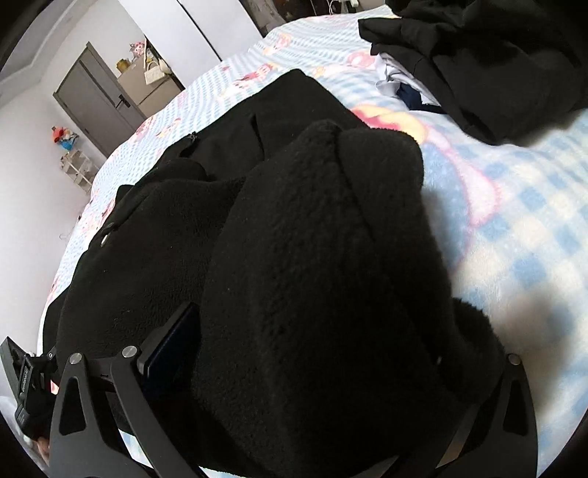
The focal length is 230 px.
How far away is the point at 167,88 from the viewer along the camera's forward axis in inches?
55.52

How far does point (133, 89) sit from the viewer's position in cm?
129.3

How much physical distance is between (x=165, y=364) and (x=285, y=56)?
81.0 centimetres

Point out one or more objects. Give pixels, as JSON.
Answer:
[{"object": "grey door", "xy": [99, 99]}]

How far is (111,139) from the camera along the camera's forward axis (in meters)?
1.810

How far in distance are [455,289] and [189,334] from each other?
0.142 meters

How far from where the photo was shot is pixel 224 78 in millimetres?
670

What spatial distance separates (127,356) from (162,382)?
0.017 meters

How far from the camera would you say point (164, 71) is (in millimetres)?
1245

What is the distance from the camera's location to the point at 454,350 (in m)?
0.064

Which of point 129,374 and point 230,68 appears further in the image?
point 230,68

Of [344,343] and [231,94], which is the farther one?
[231,94]

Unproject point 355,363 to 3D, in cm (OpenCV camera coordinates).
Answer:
(1.8, 3.5, 5.7)

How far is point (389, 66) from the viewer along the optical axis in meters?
0.216

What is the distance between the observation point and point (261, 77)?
0.522 m

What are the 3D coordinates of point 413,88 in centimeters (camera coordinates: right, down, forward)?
(14.2, -18.3, 19.4)

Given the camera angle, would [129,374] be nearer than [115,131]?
Yes

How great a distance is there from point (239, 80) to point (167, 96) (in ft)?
4.945
